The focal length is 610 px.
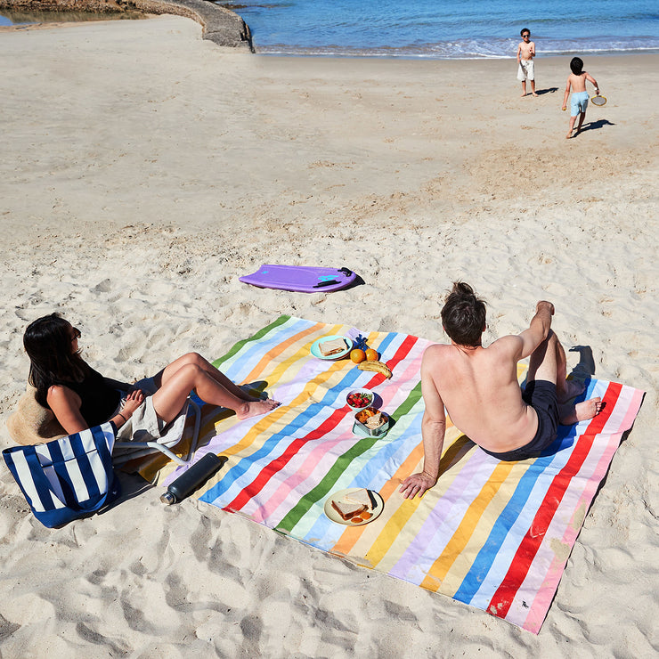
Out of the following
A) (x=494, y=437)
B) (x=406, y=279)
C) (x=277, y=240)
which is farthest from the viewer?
(x=277, y=240)

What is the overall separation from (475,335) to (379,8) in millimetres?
33490

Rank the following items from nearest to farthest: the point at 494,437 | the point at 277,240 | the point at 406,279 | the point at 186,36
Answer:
the point at 494,437 < the point at 406,279 < the point at 277,240 < the point at 186,36

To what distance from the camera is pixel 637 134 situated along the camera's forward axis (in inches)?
403

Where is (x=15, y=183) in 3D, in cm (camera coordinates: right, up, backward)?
(-472, 219, -916)

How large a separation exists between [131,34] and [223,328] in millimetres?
19948

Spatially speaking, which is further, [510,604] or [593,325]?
[593,325]

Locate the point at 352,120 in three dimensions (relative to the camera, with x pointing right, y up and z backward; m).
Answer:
(0.43, 4.00, -11.66)

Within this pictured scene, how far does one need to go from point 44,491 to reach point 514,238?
5237 millimetres

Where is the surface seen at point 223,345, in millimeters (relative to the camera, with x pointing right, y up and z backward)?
(-915, -135, -5281)

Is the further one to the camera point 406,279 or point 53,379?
point 406,279

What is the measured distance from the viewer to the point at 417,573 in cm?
308

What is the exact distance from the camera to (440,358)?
3.25 meters

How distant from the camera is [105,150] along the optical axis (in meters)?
10.4

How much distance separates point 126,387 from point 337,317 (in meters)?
2.11

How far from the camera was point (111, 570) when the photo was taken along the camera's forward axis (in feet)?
10.7

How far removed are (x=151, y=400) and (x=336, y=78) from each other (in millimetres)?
12934

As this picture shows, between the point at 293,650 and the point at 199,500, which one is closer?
the point at 293,650

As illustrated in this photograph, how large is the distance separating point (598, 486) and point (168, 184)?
7438mm

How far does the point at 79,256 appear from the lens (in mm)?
6996

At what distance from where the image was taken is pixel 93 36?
20.8 meters

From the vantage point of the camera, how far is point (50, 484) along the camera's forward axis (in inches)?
134

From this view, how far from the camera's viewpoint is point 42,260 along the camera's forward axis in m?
6.95
